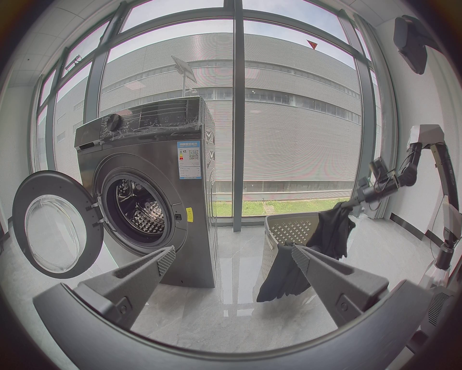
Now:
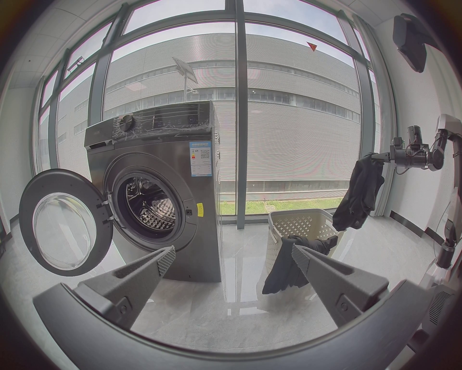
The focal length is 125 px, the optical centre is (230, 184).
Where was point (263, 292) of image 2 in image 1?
[258, 300]
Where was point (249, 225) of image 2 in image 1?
[246, 227]
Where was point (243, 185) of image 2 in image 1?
[239, 186]
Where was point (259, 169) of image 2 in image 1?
[257, 169]
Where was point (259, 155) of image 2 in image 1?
[257, 154]
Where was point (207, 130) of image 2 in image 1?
[196, 128]
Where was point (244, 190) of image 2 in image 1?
[240, 191]
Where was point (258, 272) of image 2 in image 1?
[253, 278]
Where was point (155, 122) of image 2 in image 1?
[142, 121]
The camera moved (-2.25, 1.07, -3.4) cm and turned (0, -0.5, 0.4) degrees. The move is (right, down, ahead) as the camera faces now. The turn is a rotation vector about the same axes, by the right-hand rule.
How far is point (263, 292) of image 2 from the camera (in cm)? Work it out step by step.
Match in image 1: (258, 300)
Lens distortion: too large to triangulate
Estimated depth: about 44.5 cm
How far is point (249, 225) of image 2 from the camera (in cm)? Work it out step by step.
Match in image 1: (246, 227)
Lens distortion: small
Corrected for the turn = (246, 227) rotated by (0, 0.5, -0.4) degrees = (247, 227)
Disparity in x = 247 - 249 = -2 px, too small to triangulate
Estimated depth: about 114.4 cm
